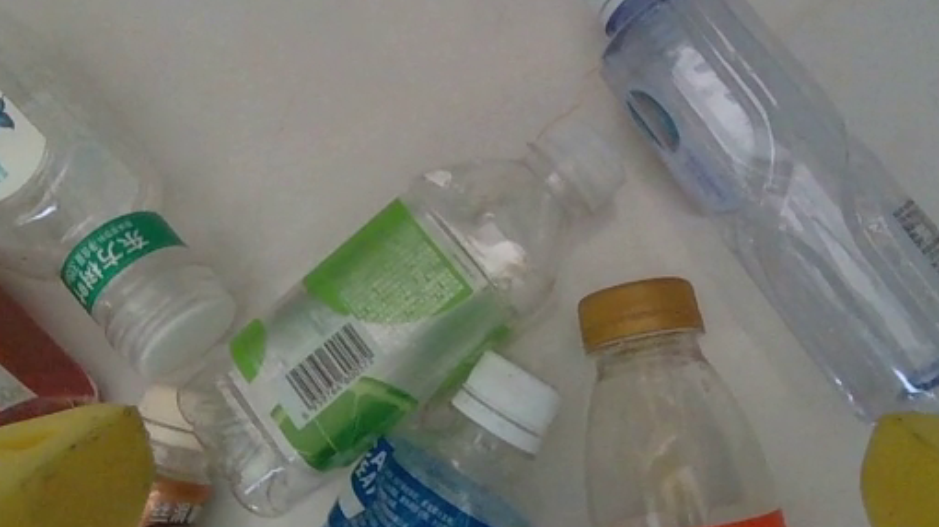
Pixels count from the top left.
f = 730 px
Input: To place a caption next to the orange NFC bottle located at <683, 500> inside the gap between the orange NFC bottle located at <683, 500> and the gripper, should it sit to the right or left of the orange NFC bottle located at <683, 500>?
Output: Left.
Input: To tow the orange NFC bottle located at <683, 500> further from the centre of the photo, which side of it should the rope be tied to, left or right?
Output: Right.
